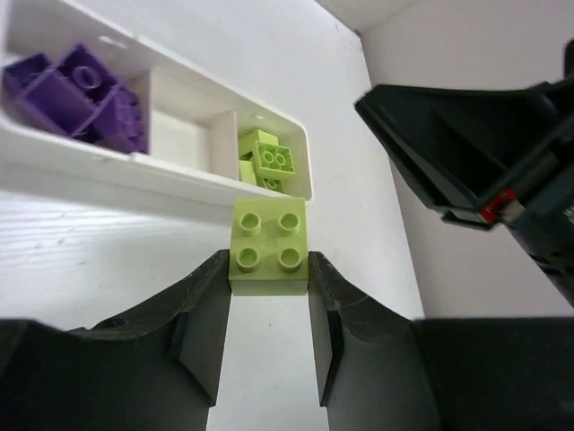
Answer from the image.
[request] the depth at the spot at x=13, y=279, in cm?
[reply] That's 21.3 cm.
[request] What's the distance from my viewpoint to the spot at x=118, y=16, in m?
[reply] I'd estimate 0.311 m.
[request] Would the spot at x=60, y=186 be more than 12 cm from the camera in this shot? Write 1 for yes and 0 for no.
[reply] 1
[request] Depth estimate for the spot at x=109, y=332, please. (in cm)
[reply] It's about 6.3 cm away.
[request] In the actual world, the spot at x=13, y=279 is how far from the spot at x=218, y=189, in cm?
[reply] The distance is about 14.9 cm.
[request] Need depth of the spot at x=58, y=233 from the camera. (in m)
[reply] 0.238 m or so.
